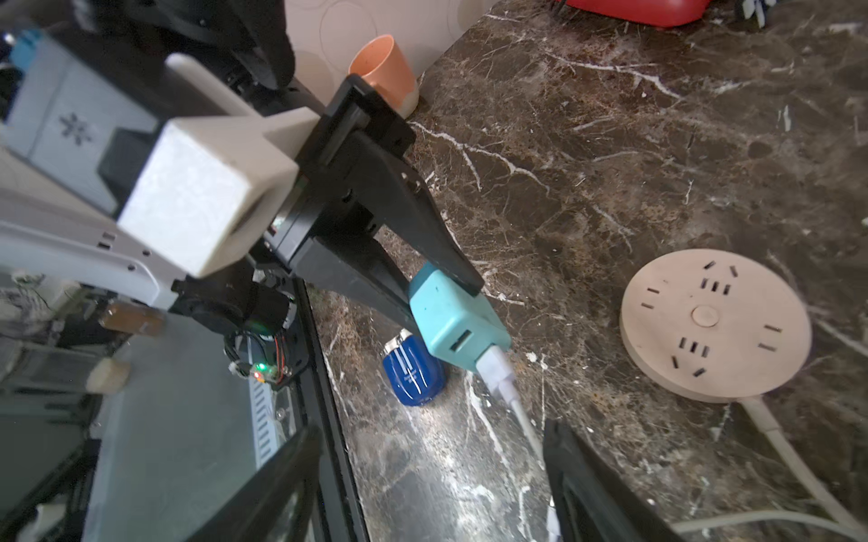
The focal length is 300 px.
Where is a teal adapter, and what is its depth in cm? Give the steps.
Pixel: (459, 324)
Edges: (420, 270), (479, 357)
Size in the image = sqrt((479 - 420)^2 + (357 - 270)^2) = 105 px
True size ≈ 4.9 cm
Depth = focal length * true size / size in the image = 300 * 4.9 / 105 = 14.0 cm
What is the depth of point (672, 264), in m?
0.24
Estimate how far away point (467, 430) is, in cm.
28.4
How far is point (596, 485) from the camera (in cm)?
6.9
